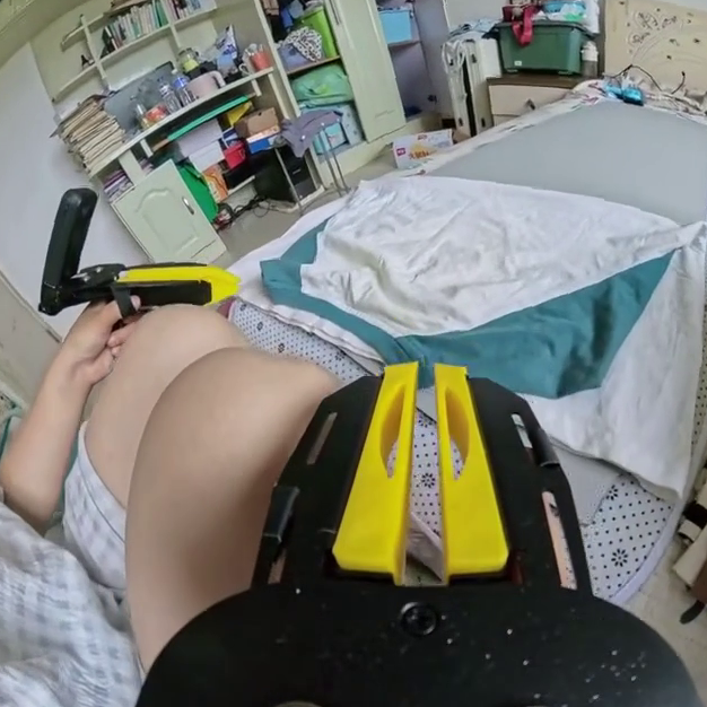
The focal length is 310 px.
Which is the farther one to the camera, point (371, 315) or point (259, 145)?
point (259, 145)

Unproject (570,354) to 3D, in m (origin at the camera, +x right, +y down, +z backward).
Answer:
(0.246, -0.003, -0.305)

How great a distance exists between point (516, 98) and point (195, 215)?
2.901 metres

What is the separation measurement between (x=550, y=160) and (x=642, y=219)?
1.172 feet

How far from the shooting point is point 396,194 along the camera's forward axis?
626 millimetres

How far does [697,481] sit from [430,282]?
419 millimetres

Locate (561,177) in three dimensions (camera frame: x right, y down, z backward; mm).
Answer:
(468, -433, -583)

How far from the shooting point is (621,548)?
183mm

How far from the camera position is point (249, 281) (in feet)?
2.188

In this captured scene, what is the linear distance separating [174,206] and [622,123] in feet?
10.211

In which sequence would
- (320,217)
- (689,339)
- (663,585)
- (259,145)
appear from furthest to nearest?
(259,145)
(320,217)
(689,339)
(663,585)

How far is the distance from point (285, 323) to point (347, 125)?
355.4cm

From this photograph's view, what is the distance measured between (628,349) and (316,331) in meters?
0.423

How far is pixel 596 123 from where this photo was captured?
838mm

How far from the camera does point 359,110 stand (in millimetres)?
2893

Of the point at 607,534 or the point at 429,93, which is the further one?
the point at 429,93

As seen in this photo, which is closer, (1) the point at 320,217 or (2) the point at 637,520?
(2) the point at 637,520

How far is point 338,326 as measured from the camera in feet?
1.481

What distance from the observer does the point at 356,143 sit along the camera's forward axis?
319.7 centimetres

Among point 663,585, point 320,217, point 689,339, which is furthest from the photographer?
point 320,217

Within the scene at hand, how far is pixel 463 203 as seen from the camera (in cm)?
54.1

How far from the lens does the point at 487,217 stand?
19.57 inches

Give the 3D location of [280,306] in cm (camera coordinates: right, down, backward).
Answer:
(-12.5, -8.0, -54.1)
